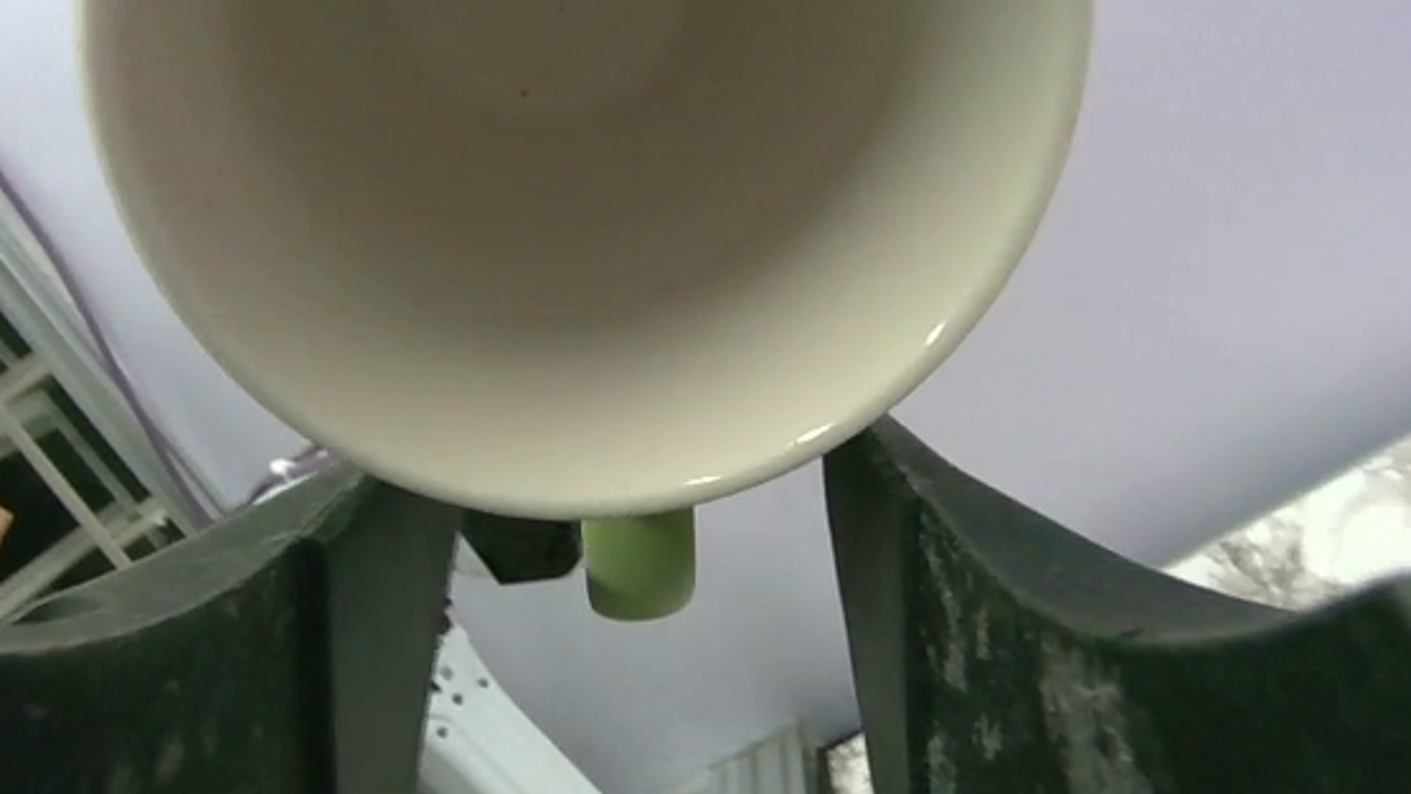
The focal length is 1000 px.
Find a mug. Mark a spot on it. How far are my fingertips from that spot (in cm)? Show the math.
Where the fingertips would meet: at (641, 412), depth ≈ 14.9 cm
Mug: at (584, 52), depth ≈ 13.9 cm
Forward = object depth - fingertip depth = 13.9 - 14.9 = -1.0 cm
Right of the fingertips ≈ -0.7 cm
Down from the fingertips ≈ -5.1 cm
Distance = √(forward² + right² + down²) = √((-1.0)² + (-0.7)² + (-5.1)²) = 5.2 cm
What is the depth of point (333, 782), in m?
0.091
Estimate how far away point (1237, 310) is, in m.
0.754
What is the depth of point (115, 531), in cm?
244.4
